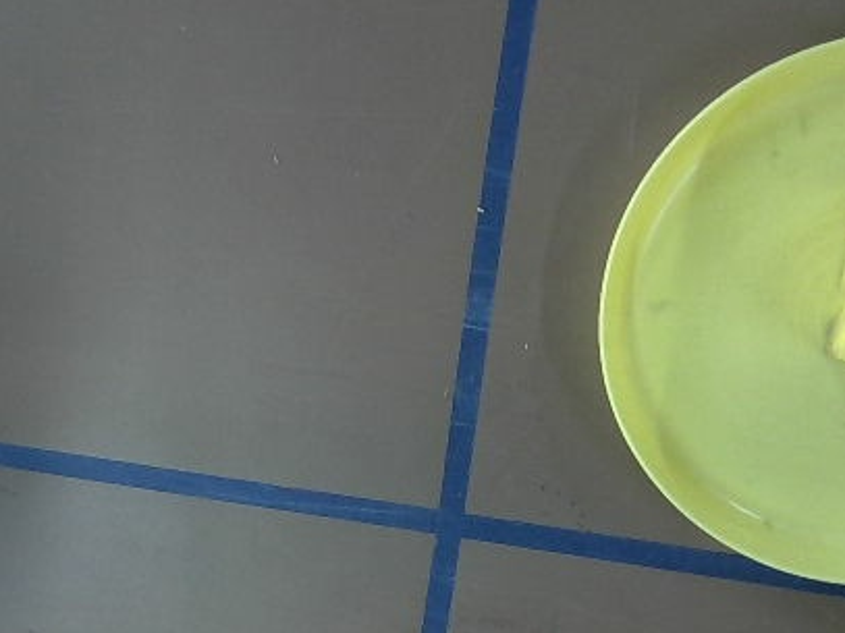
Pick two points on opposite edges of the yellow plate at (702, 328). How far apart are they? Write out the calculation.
True size ≈ 17.6 cm
Edge pixels: (796, 54), (796, 573)
Size in the image = 573 - 54 = 519 px
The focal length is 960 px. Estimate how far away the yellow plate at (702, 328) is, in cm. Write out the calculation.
Depth = focal length * true size / size in the image = 960 * 17.6 / 519 = 32.6 cm
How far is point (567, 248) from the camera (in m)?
0.34
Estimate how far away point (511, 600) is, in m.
0.37
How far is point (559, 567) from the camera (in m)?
0.36
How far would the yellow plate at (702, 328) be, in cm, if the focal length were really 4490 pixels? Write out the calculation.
Depth = focal length * true size / size in the image = 4490 * 17.6 / 519 = 152.3 cm
